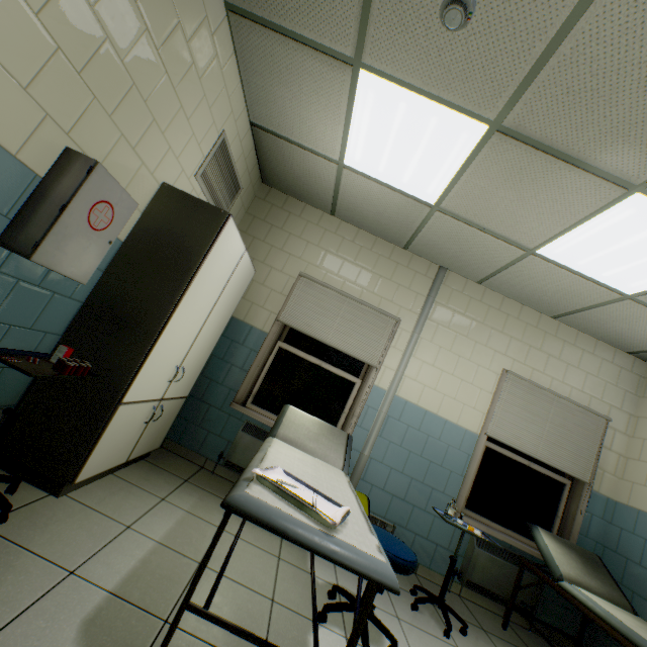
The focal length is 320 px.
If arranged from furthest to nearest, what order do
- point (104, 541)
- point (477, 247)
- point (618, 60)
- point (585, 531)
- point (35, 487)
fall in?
point (585, 531)
point (477, 247)
point (35, 487)
point (104, 541)
point (618, 60)

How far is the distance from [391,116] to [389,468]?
11.1 feet

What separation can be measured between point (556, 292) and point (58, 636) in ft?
14.6

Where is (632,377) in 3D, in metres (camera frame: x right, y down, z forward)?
(3.77, 0.66, 3.95)

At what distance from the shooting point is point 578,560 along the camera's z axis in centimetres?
311

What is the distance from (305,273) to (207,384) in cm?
171

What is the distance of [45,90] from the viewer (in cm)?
145

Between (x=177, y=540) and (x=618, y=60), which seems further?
(x=177, y=540)

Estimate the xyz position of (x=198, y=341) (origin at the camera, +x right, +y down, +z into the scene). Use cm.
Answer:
(-111, 16, 286)

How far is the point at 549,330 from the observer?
4000mm

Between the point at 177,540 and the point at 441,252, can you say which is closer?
the point at 177,540

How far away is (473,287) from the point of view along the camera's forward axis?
405cm

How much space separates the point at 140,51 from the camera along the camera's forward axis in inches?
70.1

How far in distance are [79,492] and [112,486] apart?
26cm

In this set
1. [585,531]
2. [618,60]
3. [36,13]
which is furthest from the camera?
[585,531]

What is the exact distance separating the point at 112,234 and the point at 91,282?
50 cm

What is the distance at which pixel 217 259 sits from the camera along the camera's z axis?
8.13 ft

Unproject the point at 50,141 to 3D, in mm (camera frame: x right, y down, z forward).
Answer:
(-1315, -877, 1556)

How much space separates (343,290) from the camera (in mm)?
3947

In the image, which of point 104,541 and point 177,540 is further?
point 177,540

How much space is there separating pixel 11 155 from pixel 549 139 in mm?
2908

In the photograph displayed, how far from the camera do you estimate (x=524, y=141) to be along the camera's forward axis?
7.04ft

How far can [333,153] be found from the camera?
304 centimetres
